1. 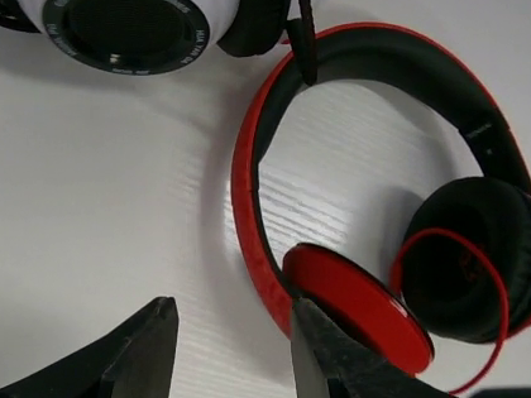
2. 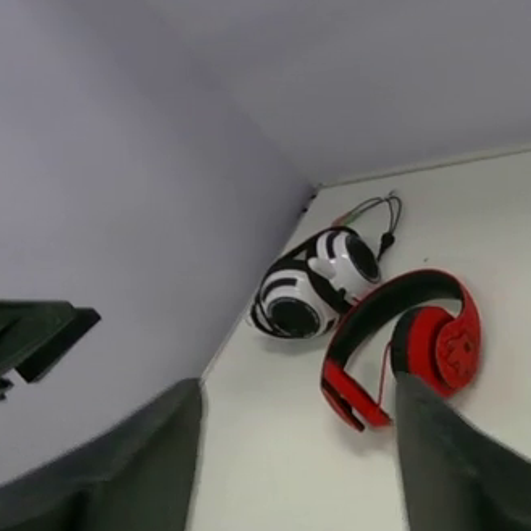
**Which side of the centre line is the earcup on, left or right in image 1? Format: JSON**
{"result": "right"}

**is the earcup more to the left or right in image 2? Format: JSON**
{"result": "right"}

